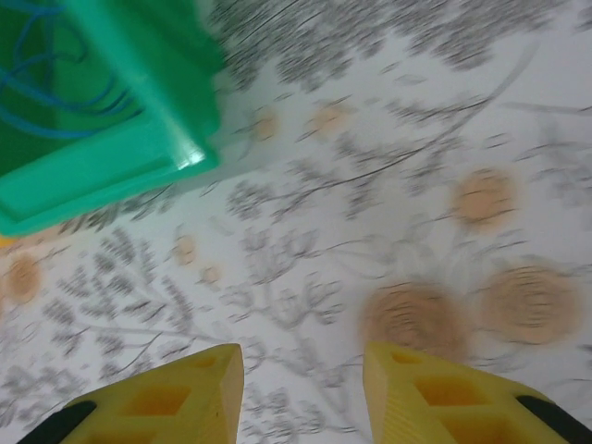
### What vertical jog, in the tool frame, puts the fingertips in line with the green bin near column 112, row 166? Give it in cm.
Up by 3 cm

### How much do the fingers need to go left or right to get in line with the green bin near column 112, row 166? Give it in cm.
Left by 7 cm

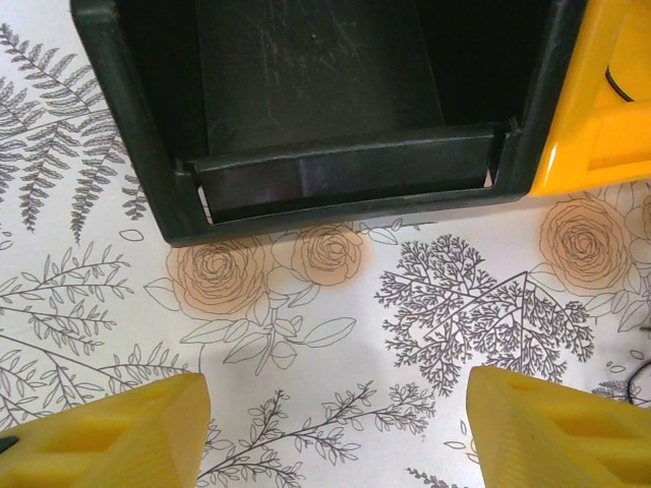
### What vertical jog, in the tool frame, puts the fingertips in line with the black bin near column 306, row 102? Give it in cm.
Up by 5 cm

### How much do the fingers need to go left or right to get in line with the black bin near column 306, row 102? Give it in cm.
Left by 1 cm

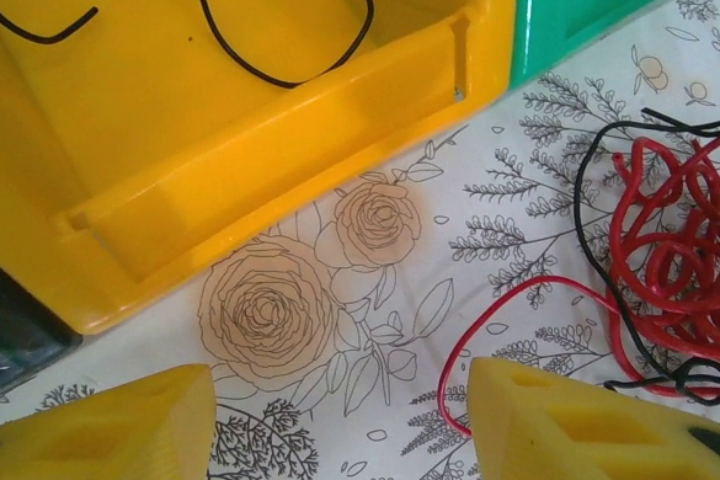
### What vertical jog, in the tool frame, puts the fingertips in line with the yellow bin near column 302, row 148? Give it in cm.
Up by 4 cm

